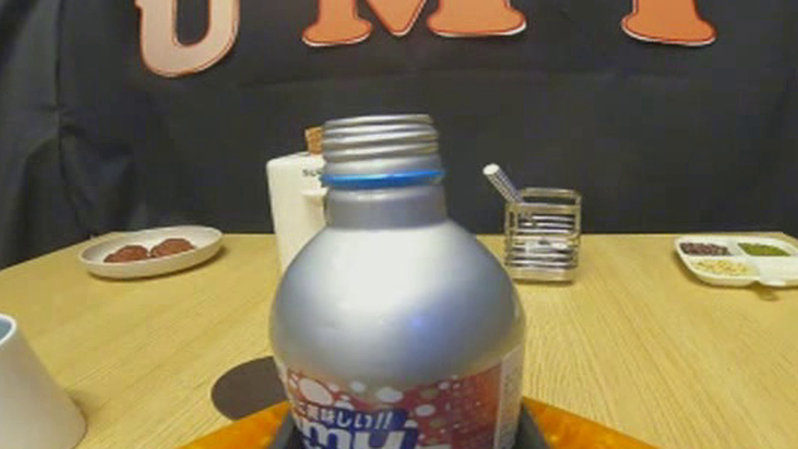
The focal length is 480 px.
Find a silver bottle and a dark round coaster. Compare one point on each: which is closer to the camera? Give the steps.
Silver bottle: at (399, 324), depth ≈ 10.2 cm
Dark round coaster: at (248, 384), depth ≈ 30.3 cm
Compare the depths: 10.2 < 30.3
Answer: silver bottle
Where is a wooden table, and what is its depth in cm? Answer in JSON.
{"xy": [764, 384], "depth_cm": 23.6}
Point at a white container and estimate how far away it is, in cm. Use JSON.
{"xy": [295, 204], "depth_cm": 47.4}
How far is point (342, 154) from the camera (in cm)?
10.9
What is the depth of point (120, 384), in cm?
29.4
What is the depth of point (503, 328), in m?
0.112
